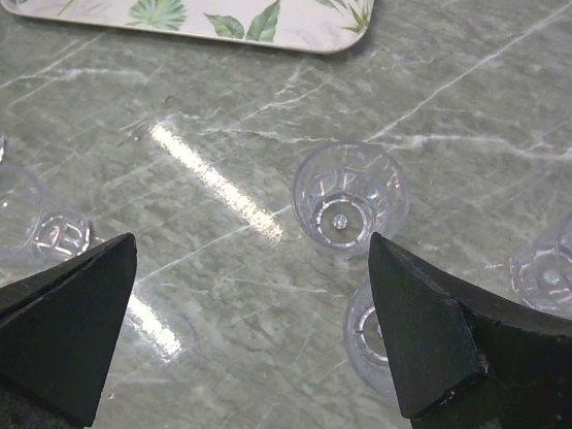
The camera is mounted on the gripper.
Which direction, right or left, do you sweep the marble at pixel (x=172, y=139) to get it closer to the gripper, as the camera sees it?
Answer: Right
For the marble to come late in a sideways sweep across the picture, which side should the sweep start on, right or left?
Answer: Right
